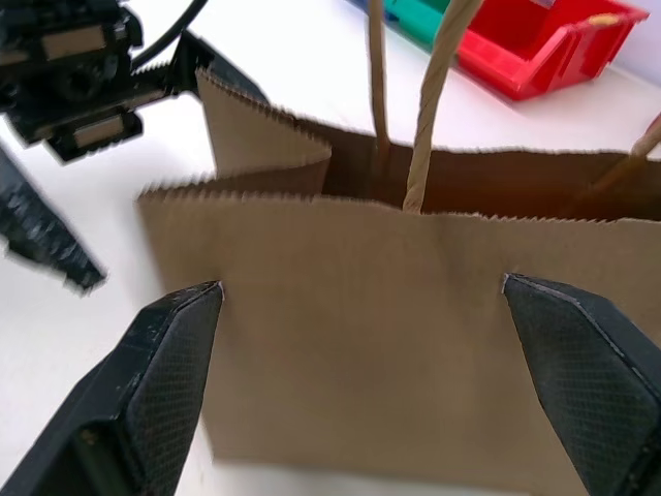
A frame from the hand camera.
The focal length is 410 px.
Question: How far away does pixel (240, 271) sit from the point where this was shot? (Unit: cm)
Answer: around 10.6 centimeters

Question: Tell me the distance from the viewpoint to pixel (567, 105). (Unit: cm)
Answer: around 45.3 centimeters

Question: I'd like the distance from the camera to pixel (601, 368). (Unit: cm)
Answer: around 6.7 centimeters

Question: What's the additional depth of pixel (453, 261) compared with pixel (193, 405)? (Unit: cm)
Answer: around 2.4 centimeters

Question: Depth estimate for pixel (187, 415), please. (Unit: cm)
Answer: around 7.6 centimeters

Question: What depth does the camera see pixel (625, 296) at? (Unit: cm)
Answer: around 10.1 centimeters

